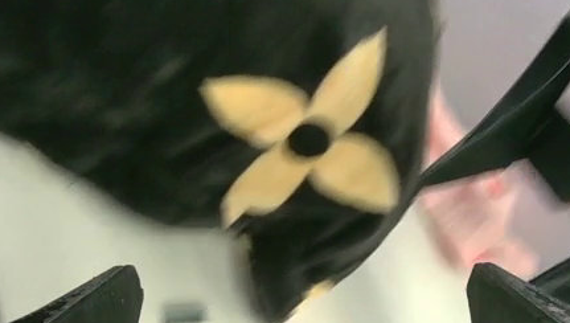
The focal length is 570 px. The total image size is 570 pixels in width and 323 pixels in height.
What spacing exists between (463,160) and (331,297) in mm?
249

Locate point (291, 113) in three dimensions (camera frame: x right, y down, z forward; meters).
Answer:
(0.005, -0.032, 0.389)

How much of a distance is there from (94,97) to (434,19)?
11.13 inches

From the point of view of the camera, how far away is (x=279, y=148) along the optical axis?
1.305 ft

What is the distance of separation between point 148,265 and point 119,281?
0.317 meters

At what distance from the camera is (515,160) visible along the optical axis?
33.8 centimetres

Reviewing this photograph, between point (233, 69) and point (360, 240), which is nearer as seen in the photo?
point (233, 69)

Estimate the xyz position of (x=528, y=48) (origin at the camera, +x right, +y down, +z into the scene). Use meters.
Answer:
(0.326, -0.150, 0.760)

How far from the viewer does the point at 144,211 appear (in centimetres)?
40.7

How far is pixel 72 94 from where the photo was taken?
0.375 metres

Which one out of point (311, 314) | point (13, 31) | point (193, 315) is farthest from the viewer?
point (311, 314)

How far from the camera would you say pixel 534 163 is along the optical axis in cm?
33.1

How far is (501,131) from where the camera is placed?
12.23 inches

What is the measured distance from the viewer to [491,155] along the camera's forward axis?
12.74 inches

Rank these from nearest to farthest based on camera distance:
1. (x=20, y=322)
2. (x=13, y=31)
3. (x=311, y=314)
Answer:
(x=20, y=322) < (x=13, y=31) < (x=311, y=314)

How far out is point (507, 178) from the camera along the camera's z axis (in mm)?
792

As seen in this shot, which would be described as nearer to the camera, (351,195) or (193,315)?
(351,195)

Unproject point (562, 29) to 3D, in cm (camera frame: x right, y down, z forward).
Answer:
(14.4, -6.8, 29.4)

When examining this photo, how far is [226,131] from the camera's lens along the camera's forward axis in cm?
38.9

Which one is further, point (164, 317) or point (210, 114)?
point (164, 317)

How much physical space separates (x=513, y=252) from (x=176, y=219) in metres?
0.463

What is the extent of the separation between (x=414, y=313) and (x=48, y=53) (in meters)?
0.419

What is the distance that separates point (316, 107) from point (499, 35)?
0.502 meters
